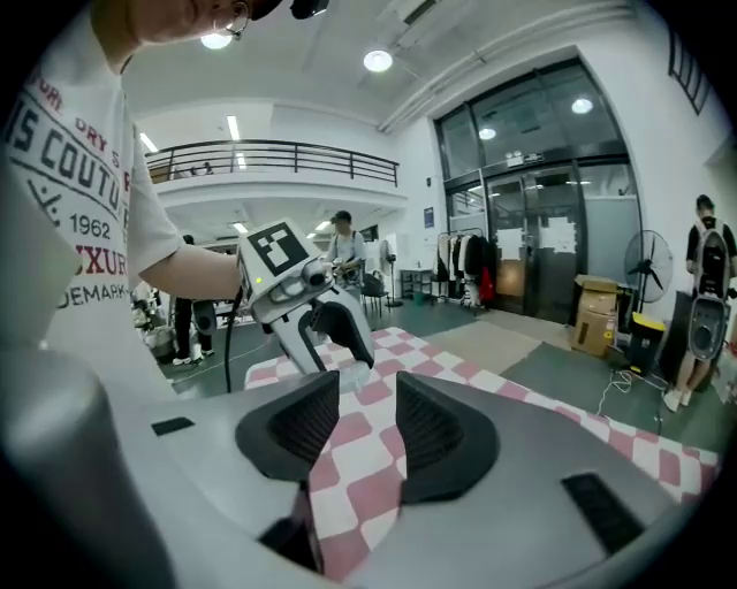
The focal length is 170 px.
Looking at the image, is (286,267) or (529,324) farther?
(529,324)

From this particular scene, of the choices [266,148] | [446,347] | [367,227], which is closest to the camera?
[446,347]

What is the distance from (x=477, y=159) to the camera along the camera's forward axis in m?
2.63

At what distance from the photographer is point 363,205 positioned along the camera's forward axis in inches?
157.17

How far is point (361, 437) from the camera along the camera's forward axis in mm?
264

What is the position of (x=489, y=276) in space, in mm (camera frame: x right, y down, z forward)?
(2108, -221, 2689)

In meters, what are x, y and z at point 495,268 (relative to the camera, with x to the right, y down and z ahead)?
(2.351, -0.385, 2.818)

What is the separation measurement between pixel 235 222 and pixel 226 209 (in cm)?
87.2

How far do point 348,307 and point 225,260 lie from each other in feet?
0.67

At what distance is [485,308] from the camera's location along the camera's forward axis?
9.884 ft

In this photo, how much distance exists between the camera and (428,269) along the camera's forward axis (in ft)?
12.39

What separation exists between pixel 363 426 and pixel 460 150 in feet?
15.13

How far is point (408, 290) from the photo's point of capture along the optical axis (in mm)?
4489

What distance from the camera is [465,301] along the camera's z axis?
9.654 feet

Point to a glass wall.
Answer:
(542,219)

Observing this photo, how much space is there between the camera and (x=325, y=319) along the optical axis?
0.23 meters

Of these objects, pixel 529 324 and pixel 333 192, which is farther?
pixel 333 192

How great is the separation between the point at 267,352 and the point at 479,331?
9.374 feet
